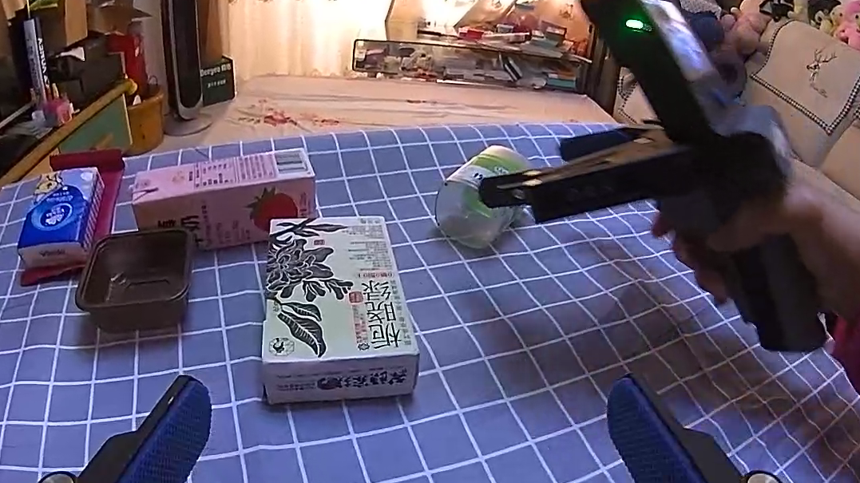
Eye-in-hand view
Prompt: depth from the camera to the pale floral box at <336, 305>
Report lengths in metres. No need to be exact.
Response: approximately 0.24 metres

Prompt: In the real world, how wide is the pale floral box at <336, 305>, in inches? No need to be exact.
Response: approximately 3 inches

